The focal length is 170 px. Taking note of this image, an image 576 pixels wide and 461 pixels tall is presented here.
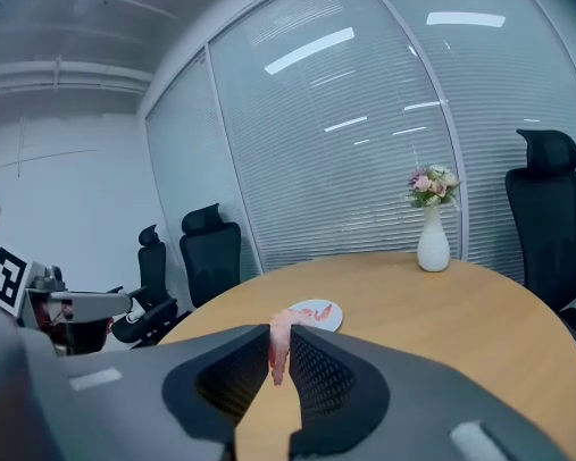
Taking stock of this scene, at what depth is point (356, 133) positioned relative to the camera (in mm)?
653

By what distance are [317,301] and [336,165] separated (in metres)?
0.58

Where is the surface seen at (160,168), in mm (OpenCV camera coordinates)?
(-1195, -606, 1350)

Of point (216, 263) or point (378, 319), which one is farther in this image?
point (216, 263)

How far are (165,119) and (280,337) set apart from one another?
6.106 feet

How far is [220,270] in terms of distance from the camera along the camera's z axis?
99.3 cm

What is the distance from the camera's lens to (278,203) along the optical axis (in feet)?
2.98

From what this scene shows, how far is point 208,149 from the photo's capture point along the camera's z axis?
3.362ft

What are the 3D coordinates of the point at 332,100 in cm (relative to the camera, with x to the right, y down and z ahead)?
(19.8, -57.5, 65.3)

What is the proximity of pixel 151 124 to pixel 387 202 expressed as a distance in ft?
6.98

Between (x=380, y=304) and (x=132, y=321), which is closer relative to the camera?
(x=380, y=304)

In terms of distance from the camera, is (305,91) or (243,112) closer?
(305,91)

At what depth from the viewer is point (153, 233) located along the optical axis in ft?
4.17

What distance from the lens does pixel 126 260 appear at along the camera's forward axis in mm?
1253

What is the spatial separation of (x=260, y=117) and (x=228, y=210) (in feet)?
1.92

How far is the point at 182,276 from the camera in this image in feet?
5.16

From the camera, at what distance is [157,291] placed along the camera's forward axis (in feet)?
3.80

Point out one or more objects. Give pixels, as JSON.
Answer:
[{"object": "plate", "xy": [315, 315]}]
